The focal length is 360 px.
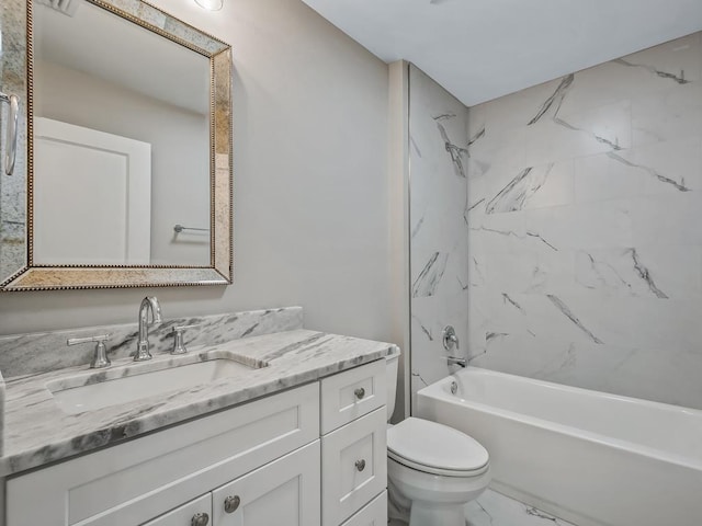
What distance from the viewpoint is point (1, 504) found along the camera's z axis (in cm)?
53

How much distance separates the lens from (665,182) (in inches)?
81.0

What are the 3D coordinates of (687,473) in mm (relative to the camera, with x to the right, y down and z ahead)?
(1341, 842, 1448)

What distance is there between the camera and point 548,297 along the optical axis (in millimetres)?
2457

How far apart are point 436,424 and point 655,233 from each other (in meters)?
1.67

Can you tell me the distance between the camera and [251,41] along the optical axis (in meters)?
1.50

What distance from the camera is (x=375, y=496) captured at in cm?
121

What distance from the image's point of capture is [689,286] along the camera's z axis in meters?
1.99

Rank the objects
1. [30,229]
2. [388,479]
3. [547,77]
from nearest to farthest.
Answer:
[30,229] → [388,479] → [547,77]

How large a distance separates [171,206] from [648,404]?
2580 mm

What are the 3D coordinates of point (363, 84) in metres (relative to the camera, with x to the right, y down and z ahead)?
(0.07, -1.00, 2.04)

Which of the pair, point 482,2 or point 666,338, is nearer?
point 482,2

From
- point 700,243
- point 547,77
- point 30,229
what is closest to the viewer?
point 30,229

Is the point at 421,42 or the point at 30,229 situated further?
the point at 421,42

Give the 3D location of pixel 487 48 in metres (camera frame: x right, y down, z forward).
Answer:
(0.79, -1.24, 2.09)

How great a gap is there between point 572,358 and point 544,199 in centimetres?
107

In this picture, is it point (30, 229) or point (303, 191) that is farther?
point (303, 191)

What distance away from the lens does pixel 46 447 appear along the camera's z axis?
553 mm

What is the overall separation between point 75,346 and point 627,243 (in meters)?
2.71

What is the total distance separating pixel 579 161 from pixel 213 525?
2.66m

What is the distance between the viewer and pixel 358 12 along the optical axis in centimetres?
178

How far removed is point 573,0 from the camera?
5.60 feet

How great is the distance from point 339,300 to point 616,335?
173cm
